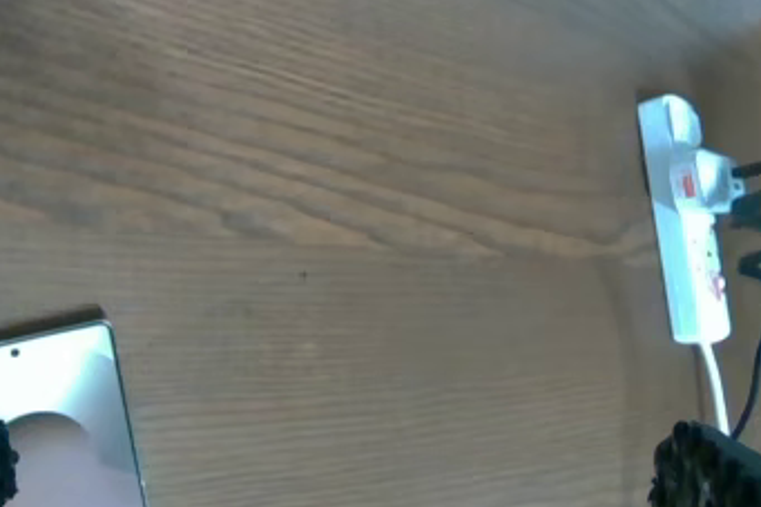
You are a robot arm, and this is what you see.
> In this image, how far are the gripper's fingertips from the phone at (x=34, y=380)?
[A] 33 centimeters [B] 52 centimeters [C] 14 centimeters [D] 21 centimeters
D
